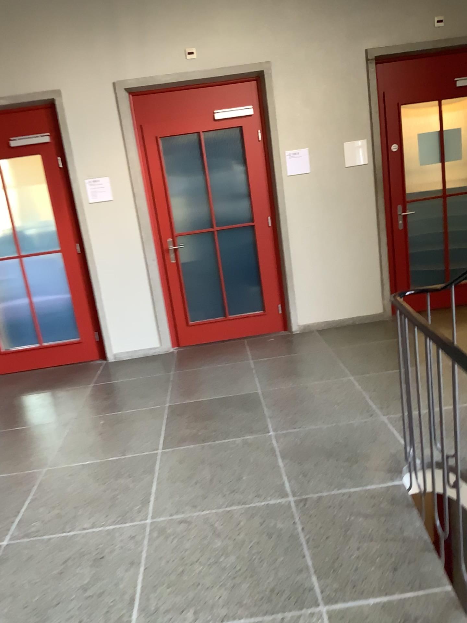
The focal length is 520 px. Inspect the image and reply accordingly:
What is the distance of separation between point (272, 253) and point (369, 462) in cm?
258

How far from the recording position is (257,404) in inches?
143

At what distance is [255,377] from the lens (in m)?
4.11

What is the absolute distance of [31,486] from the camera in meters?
2.93

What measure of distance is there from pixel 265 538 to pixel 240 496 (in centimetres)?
34

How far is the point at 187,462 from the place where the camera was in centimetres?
296

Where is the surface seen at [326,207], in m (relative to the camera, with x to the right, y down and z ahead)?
(0.86, -0.96, 4.87)

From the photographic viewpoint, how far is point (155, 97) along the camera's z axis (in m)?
4.62

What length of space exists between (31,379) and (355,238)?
328cm

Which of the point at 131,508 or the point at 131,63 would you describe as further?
the point at 131,63

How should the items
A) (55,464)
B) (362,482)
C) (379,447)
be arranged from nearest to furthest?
(362,482) < (379,447) < (55,464)

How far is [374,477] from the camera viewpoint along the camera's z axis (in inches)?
102

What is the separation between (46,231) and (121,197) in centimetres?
78

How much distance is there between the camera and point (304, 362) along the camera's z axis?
14.1ft

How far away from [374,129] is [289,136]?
0.80m

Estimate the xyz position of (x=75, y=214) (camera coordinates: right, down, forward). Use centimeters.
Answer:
(-146, -87, 476)

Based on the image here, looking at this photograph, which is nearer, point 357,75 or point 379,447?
point 379,447

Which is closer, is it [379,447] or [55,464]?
[379,447]

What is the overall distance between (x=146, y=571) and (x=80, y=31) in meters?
4.21

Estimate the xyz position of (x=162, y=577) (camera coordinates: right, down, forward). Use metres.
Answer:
(-0.29, 1.08, 2.11)

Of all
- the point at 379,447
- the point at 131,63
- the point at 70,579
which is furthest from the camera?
the point at 131,63

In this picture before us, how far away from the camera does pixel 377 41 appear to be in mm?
4578

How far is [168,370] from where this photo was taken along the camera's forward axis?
14.8 feet
